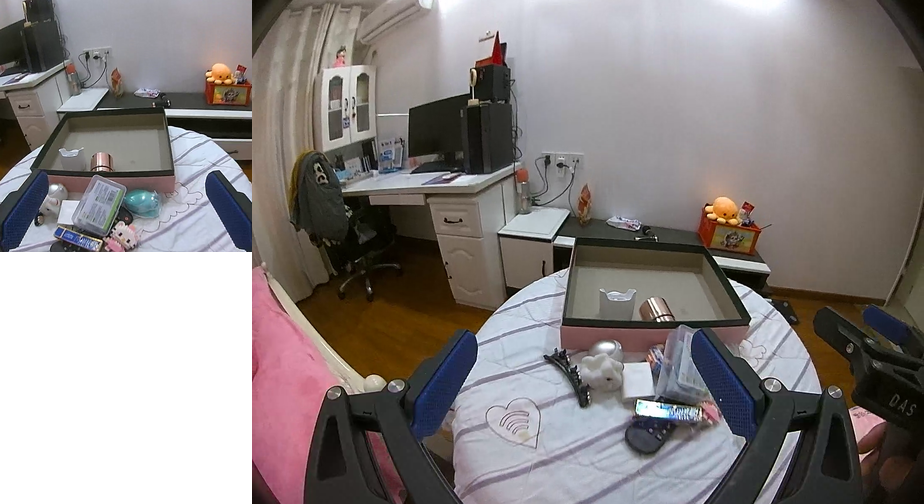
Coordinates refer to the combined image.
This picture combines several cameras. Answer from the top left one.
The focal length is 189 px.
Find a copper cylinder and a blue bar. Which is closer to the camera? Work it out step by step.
Copper cylinder: pixel (101, 162), depth ≈ 36.1 cm
Blue bar: pixel (77, 238), depth ≈ 23.5 cm
Depths: 23.5 < 36.1
Closer to the camera: blue bar
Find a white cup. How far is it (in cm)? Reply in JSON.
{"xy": [72, 158], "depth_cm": 36.6}
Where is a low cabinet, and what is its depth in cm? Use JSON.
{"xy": [215, 111], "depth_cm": 114.5}
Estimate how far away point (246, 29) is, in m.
1.085
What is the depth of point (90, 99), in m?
1.448
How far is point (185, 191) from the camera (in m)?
0.322
